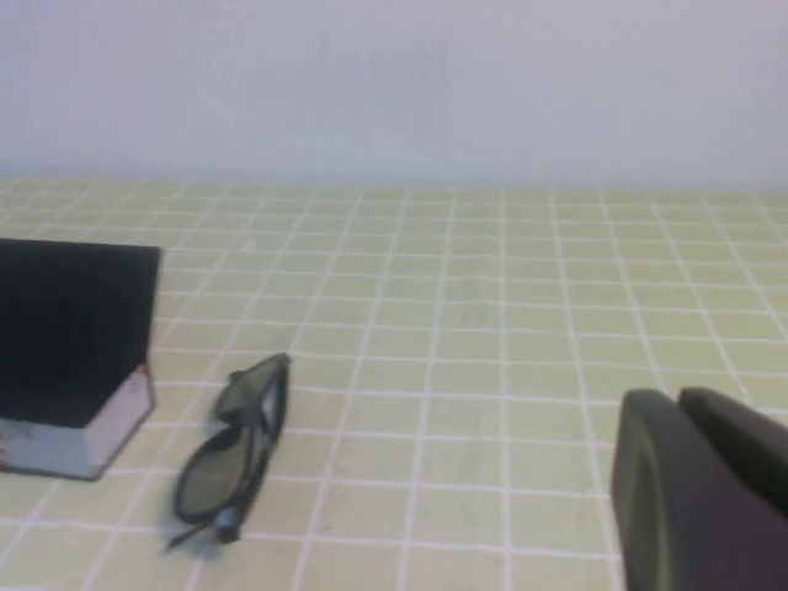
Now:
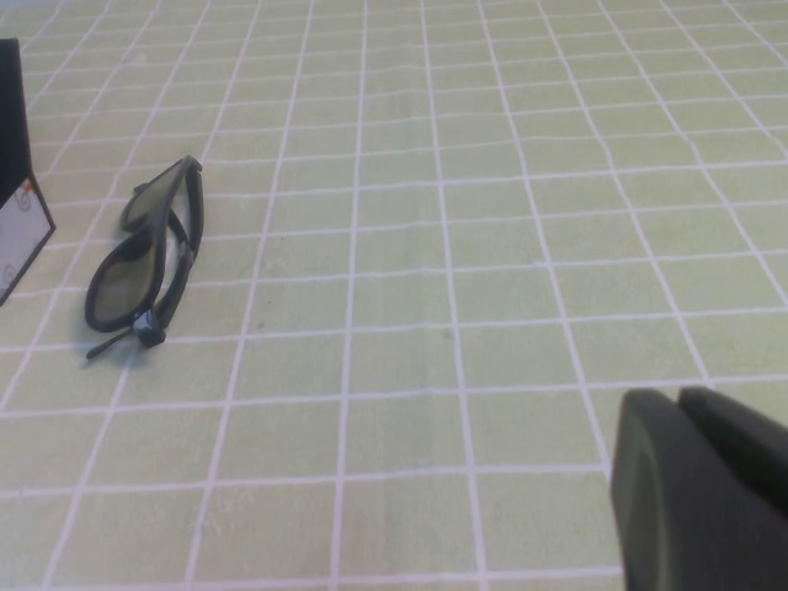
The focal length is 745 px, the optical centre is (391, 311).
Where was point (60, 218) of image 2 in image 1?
[161, 396]
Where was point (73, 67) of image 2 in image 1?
[189, 247]
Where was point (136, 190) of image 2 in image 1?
[231, 376]
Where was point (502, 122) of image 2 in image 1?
[567, 342]
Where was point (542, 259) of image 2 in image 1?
[593, 489]
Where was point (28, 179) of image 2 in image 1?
[143, 364]
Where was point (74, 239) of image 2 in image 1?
[170, 419]
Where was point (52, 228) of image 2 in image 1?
[152, 406]
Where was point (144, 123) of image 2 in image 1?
[245, 309]
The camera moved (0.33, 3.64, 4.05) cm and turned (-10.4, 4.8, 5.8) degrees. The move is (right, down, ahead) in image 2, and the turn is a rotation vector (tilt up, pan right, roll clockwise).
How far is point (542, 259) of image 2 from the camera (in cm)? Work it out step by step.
In image 1: (593, 489)
Lens distortion: small
Corrected for the turn = (593, 489) rotated by (10.4, -4.8, -5.8) degrees = (533, 332)
Disparity in y = 332 - 259 = 73 px
Pixels from centre = 332 - 311 = 21 px
Depth = (focal length · move down - pixels from centre · move ahead) / disparity = (745 · 3.64 - 21 · 4.05) / 73 = (2711.8 - 85.05) / 73 = 2626.75 / 73 = 36.0 cm
